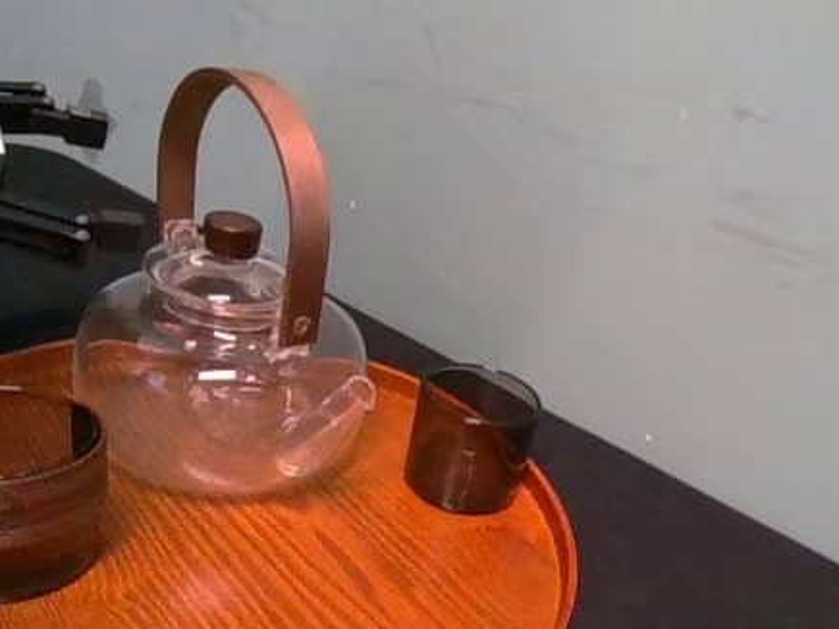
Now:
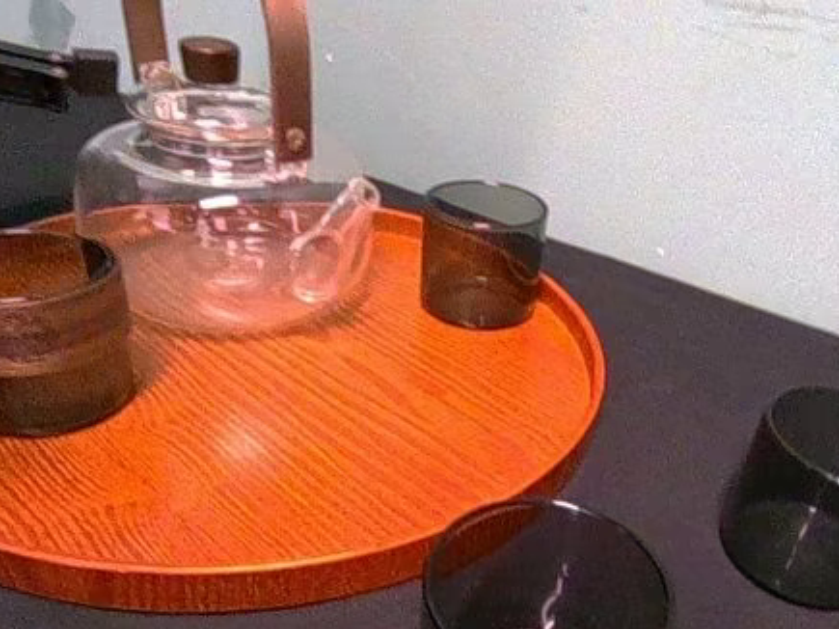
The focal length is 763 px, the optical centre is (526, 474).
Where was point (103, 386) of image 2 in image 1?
[66, 554]
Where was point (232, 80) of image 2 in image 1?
[249, 256]
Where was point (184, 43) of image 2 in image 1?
[209, 218]
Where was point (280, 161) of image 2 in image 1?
[283, 344]
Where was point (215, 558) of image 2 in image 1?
out of view
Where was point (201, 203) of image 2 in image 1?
[199, 374]
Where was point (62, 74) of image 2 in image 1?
[85, 236]
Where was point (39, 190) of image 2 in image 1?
[45, 299]
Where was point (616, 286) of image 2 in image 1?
[601, 471]
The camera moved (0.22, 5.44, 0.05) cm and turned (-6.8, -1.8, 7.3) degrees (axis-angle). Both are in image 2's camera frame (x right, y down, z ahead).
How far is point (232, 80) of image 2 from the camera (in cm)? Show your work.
In image 1: (249, 256)
Lens distortion: small
Without the rotation = (249, 256) rotated by (6.8, 1.8, -7.3) degrees = (234, 195)
Parallax in y = 195 - 80 = 115 px
Pixels from centre = 195 - 474 = -279 px
Depth = (focal length * move down - pixels from centre * move ahead) / parallax = (763 * 5.44 - (-279) * 0.05) / 115 = (4150.72 - (-13.95)) / 115 = 4164.67 / 115 = 36.2 cm
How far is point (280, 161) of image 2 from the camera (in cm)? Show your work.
In image 1: (283, 344)
Lens distortion: small
Without the rotation = (283, 344) rotated by (6.8, 1.8, -7.3) degrees = (283, 282)
Parallax in y = 282 - 161 = 121 px
Pixels from centre = 282 - 474 = -192 px
Depth = (focal length * move down - pixels from centre * move ahead) / parallax = (763 * 5.44 - (-192) * 0.05) / 121 = (4150.72 - (-9.6)) / 121 = 4160.32 / 121 = 34.4 cm
